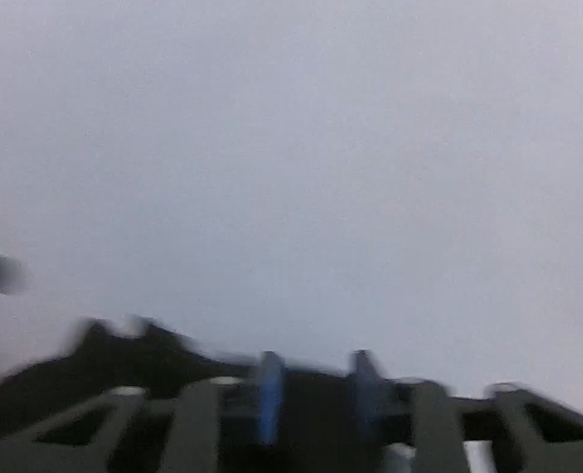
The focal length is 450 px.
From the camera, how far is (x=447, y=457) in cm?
6.5

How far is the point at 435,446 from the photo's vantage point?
0.069 meters

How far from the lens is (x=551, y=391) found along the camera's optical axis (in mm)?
281

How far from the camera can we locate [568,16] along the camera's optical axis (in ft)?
0.997

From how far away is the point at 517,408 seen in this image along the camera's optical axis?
0.261 feet

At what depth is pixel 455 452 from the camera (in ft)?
0.217

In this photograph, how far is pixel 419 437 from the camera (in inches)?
2.84

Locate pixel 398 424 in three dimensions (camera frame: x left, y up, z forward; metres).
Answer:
(-0.022, -0.039, 0.086)

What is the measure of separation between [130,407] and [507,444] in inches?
2.99

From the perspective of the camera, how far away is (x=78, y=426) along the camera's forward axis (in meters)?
0.080

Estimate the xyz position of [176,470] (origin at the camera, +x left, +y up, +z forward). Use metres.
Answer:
(0.019, -0.037, 0.063)

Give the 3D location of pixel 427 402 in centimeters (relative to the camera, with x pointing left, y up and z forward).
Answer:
(-2.9, -3.5, 8.8)

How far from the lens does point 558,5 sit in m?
0.308
